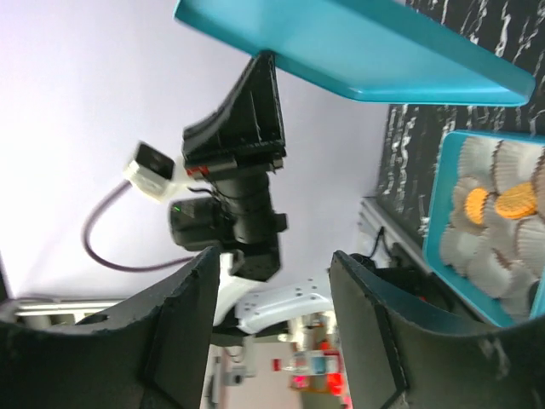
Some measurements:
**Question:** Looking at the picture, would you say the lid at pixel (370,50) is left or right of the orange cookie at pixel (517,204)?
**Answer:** Left

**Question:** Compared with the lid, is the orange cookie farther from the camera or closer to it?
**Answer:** Farther

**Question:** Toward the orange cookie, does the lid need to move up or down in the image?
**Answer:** Down

